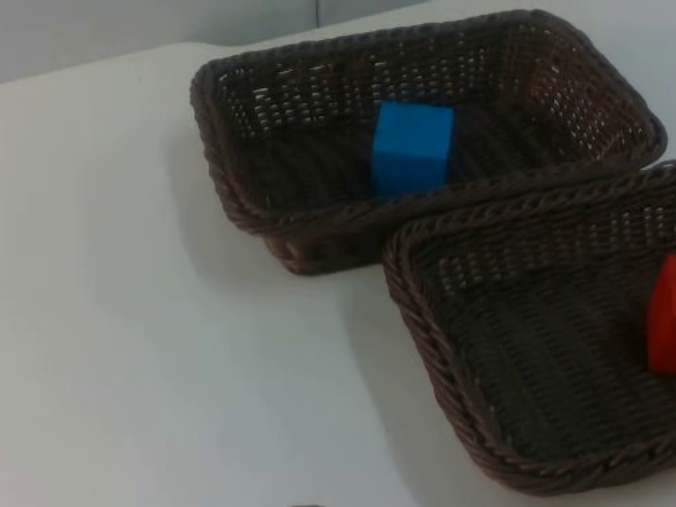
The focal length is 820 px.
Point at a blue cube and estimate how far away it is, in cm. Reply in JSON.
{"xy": [415, 133], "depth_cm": 54.1}
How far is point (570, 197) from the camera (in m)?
0.508
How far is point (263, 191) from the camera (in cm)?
58.0
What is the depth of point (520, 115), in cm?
64.0
